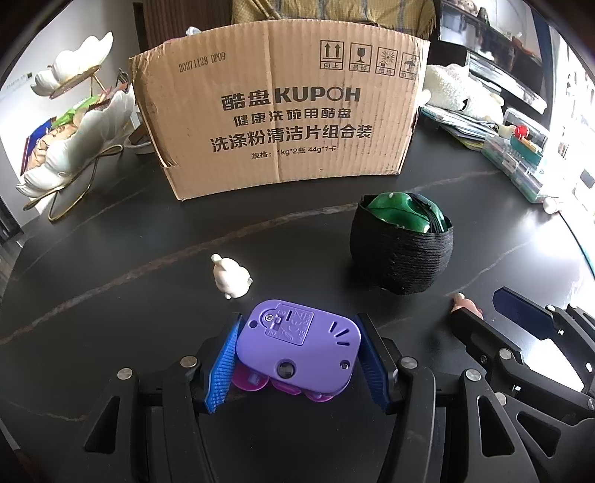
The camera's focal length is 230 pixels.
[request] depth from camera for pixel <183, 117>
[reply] about 13.4 cm
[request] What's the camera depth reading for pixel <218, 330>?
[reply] about 13.3 cm
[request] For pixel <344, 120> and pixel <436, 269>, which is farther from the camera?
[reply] pixel <344, 120>
